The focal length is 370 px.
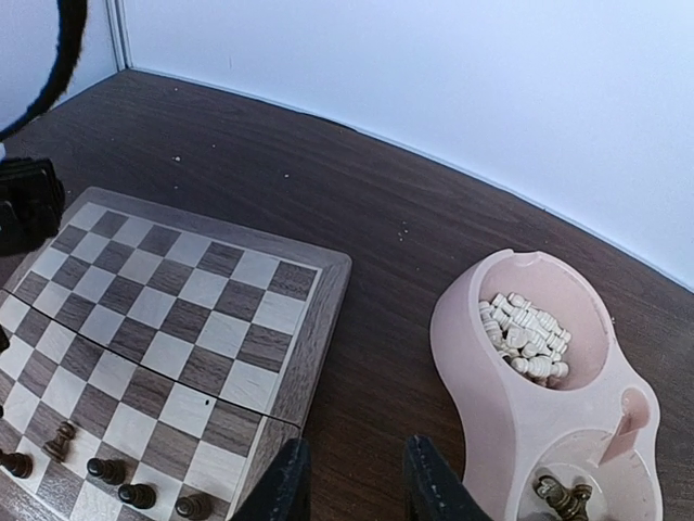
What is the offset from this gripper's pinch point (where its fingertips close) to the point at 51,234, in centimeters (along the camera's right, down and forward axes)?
(-10.4, -6.2, 0.3)

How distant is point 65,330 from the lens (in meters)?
0.214

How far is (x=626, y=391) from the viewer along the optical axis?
8.38 inches

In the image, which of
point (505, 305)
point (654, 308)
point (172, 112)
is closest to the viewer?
point (505, 305)

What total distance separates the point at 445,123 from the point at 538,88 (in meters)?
0.130

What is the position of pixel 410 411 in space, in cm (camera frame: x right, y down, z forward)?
(4.1, 11.0, 24.4)

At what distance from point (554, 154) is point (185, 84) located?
1.889ft

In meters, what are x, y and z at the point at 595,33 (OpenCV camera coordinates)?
(0.262, -0.241, 0.284)

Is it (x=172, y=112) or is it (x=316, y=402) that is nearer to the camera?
(x=316, y=402)

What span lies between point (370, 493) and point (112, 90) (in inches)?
27.53

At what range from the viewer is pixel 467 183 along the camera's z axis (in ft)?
1.410

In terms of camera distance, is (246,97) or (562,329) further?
(246,97)

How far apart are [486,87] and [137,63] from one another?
0.675 metres

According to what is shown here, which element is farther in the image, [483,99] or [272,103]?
[272,103]

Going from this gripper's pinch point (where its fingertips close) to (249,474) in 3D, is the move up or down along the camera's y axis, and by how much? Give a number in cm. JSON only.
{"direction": "down", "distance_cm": 7.0}

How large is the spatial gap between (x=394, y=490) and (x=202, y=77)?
0.641m

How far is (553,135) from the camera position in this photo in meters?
0.385

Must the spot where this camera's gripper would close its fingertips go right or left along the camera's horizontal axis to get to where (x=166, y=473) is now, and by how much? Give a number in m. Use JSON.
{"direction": "left", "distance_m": 0.111}

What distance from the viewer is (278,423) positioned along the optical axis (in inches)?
8.03

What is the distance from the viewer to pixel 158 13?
502 mm

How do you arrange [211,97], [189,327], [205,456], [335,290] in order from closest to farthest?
[205,456] < [189,327] < [335,290] < [211,97]

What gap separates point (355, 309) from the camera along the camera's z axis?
11.61 inches

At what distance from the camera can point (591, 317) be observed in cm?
26.6

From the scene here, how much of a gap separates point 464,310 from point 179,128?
0.421 meters

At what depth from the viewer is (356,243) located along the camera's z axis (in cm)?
34.2

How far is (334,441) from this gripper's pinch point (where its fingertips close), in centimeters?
14.9

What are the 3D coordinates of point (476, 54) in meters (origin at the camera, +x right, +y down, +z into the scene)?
(0.144, -0.235, 0.367)
